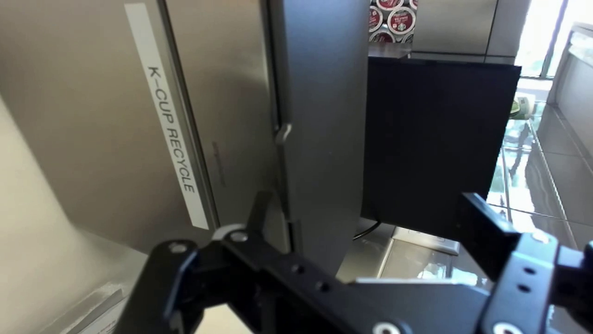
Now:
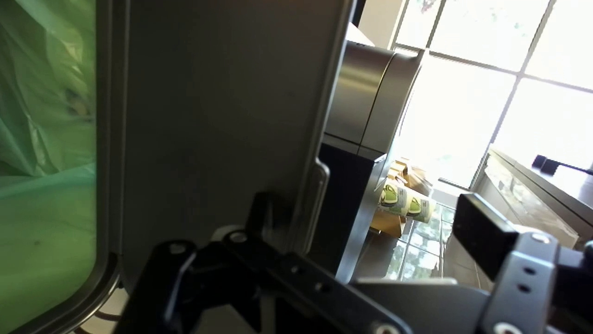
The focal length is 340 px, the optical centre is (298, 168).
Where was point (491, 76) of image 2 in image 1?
out of view
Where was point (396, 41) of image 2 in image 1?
out of view
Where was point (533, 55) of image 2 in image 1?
out of view
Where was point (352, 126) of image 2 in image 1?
[474, 39]
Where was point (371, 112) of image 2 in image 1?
[493, 20]
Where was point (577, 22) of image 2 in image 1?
out of view
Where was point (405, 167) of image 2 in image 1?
hidden
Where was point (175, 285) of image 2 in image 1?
on the gripper
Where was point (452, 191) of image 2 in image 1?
[522, 84]
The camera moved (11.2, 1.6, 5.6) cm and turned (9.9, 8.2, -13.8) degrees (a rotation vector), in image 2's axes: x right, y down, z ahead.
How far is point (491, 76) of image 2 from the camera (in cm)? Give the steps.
In image 1: out of view, so can't triangulate
Depth by eye ≈ 317.2 cm
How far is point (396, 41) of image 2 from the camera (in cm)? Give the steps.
In image 1: out of view, so can't triangulate
Depth by eye ≈ 349.7 cm
